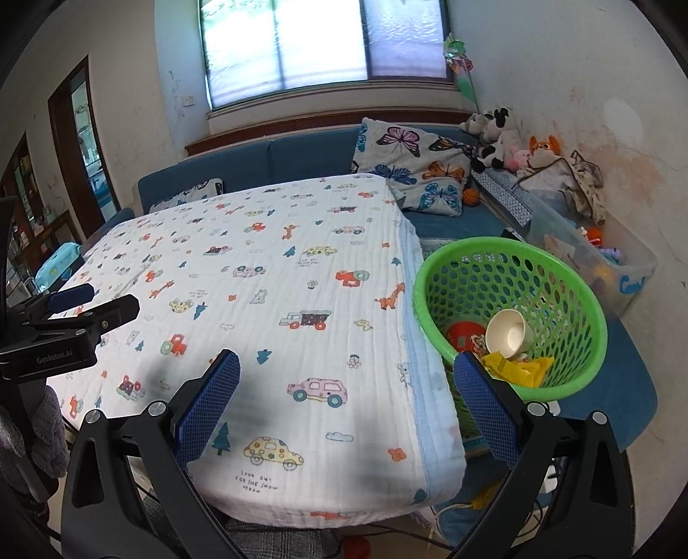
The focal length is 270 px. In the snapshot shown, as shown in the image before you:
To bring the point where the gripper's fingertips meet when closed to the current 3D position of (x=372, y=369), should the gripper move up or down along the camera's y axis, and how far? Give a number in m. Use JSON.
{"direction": "down", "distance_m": 0.048}

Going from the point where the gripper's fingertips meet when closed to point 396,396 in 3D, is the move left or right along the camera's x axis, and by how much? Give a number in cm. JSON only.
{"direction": "right", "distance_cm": 4.2}

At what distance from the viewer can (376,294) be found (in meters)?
0.310

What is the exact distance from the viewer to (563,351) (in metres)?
0.282

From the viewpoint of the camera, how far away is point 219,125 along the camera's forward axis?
1771mm

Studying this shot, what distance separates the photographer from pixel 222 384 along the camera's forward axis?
0.091 meters

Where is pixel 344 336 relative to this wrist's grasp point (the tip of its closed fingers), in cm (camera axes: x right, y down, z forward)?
(-0.3, 2.4, 13.8)

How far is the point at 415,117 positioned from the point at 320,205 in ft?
4.291

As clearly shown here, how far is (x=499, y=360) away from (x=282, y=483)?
299mm

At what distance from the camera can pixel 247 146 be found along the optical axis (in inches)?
50.91

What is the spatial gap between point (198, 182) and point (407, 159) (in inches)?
47.92

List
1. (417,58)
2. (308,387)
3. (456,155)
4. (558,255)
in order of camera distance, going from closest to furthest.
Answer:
(308,387)
(558,255)
(456,155)
(417,58)

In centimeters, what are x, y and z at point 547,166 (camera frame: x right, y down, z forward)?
(79.6, -44.0, 75.4)

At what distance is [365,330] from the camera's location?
10.65 inches

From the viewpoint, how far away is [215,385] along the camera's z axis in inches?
3.36

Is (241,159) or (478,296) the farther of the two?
(241,159)

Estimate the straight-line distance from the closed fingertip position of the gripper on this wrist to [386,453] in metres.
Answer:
0.111

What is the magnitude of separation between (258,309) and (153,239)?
46.1 cm

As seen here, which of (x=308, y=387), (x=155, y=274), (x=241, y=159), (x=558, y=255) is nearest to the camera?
(x=308, y=387)

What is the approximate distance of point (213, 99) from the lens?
170.6cm

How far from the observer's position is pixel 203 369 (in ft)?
0.796

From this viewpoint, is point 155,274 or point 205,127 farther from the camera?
point 205,127

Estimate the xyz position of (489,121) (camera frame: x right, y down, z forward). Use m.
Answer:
(0.728, -0.791, 1.029)

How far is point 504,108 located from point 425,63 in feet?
3.535

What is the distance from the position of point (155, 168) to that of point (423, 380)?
2093 millimetres

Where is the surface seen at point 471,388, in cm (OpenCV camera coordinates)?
(5.0, 4.5, 9.1)
